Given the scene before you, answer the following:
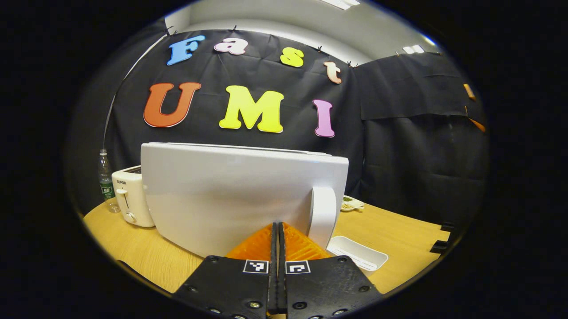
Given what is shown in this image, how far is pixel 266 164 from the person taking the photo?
131 millimetres

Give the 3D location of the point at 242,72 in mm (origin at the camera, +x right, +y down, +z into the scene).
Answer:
(-232, -590, 652)

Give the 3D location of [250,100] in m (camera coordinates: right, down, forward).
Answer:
(-0.172, -0.367, 0.682)

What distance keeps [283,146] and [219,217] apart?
64.5 cm

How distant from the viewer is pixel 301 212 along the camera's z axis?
13.7 cm

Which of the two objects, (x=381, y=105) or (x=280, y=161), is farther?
(x=381, y=105)

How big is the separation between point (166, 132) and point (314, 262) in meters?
0.743

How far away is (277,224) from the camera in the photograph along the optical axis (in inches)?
5.33

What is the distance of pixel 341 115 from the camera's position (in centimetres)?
91.8

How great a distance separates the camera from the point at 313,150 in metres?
0.821

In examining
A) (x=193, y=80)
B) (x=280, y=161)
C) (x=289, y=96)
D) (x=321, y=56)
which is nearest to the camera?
(x=280, y=161)

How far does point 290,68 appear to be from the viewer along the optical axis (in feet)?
2.538

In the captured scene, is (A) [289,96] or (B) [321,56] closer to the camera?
(A) [289,96]

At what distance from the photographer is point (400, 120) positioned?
2.390 feet

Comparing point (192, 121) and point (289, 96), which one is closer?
point (192, 121)

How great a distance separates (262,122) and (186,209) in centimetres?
65.3

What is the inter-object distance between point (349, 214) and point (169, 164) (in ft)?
1.838

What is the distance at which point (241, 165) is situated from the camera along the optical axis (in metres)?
0.130

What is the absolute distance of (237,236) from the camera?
13.8 cm

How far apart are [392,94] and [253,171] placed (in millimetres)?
1270

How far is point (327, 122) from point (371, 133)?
409 millimetres

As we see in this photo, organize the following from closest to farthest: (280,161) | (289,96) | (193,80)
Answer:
1. (280,161)
2. (193,80)
3. (289,96)

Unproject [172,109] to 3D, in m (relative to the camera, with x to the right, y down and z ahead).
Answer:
(-0.537, -0.287, 0.495)
